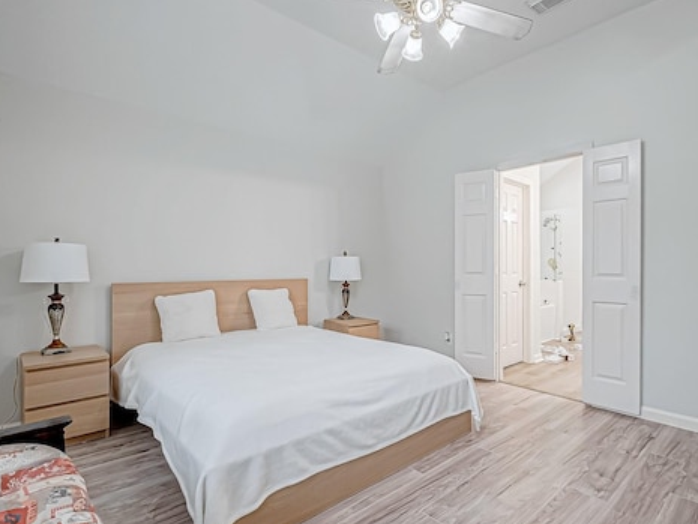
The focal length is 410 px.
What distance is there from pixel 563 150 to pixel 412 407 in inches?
101

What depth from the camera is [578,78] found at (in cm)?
327

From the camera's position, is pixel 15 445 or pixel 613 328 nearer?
pixel 15 445

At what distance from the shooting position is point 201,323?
3.64 m

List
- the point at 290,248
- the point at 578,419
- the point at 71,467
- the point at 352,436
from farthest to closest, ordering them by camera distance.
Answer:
the point at 290,248, the point at 578,419, the point at 352,436, the point at 71,467

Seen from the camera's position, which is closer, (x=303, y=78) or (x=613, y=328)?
(x=613, y=328)

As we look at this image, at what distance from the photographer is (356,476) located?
7.03 ft

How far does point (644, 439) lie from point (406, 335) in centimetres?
278

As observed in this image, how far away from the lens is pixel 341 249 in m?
4.98

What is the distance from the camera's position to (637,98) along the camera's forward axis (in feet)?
9.59

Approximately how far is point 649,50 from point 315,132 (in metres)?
3.08

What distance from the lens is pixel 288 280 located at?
452 centimetres

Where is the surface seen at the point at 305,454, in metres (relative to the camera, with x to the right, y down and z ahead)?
(-0.19, 0.90, 1.95)

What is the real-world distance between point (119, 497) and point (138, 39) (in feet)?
9.71

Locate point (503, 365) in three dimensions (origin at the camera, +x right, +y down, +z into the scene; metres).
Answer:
(1.75, 1.17, 4.39)

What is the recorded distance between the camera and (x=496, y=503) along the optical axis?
6.51 feet

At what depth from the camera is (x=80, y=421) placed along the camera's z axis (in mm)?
2935

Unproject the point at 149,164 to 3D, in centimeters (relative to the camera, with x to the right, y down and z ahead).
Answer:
(-167, -83, 373)

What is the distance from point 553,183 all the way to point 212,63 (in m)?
5.56

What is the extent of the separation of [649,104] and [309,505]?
3524 mm

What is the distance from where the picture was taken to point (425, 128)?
4741 millimetres

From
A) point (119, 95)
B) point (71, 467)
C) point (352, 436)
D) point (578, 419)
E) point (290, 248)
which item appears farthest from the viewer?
point (290, 248)
